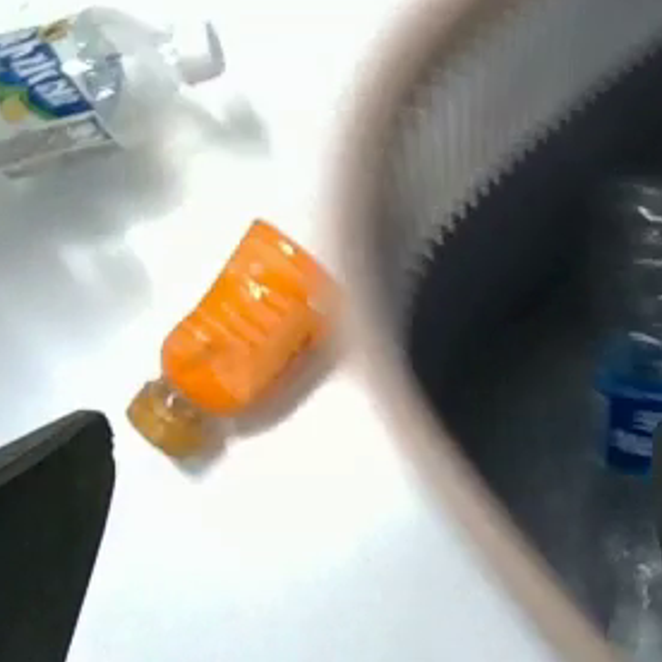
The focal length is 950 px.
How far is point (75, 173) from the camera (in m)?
0.51
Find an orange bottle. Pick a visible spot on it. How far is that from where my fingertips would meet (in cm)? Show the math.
Where the fingertips would meet: at (377, 435), depth ≈ 14.9 cm
Orange bottle: at (262, 315), depth ≈ 43.3 cm
Forward = object depth - fingertip depth = 43.3 - 14.9 = 28.4 cm
Right of the fingertips ≈ -6.4 cm
Down from the fingertips ≈ -1.9 cm
Straight-line distance = √(forward² + right² + down²) = √(28.4² + (-6.4)² + (-1.9)²) = 29.2 cm
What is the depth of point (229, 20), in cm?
53.6
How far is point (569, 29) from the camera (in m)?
0.26
